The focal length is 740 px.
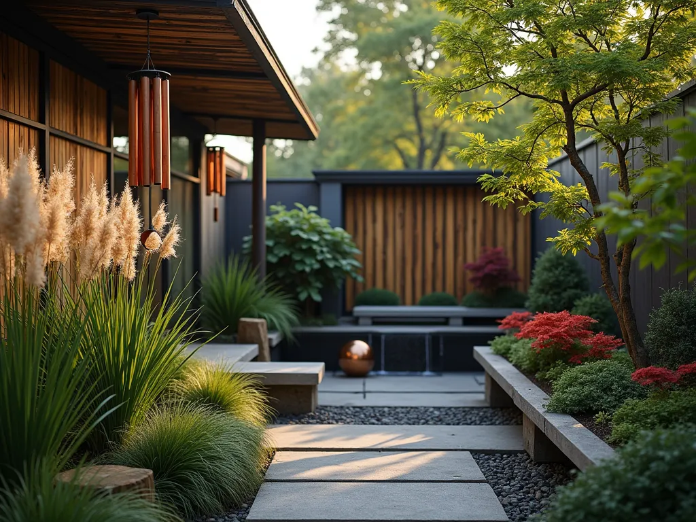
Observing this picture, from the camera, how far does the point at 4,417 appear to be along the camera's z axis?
3.02 m

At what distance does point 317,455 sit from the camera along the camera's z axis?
16.8 ft

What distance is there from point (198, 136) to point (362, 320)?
3351mm

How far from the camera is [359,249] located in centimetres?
1145

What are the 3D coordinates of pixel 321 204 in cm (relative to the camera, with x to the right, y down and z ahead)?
(-41, -86, 1111)

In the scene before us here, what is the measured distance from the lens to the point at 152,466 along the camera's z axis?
3.77 meters

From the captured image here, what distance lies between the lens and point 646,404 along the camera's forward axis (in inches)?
156

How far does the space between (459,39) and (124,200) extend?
2609 millimetres

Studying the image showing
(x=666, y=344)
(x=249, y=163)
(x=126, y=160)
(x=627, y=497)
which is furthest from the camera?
(x=249, y=163)

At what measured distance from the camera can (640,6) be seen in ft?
16.7

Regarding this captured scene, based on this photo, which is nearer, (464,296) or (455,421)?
(455,421)

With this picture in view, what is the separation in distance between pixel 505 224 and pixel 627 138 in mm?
6352

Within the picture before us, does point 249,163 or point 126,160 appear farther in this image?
point 249,163

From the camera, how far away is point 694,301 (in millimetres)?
4676

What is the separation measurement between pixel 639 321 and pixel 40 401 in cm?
515

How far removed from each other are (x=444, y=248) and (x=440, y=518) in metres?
7.87

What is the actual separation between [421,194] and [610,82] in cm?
659

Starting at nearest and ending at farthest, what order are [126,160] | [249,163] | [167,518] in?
[167,518], [126,160], [249,163]

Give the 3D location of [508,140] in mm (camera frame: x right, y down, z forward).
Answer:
(1225, -920, 5613)

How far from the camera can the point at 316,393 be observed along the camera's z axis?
269 inches

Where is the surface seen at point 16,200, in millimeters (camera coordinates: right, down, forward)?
(-1301, -236, 2891)

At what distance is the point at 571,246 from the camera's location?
536 cm

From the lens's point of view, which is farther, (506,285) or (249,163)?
(249,163)
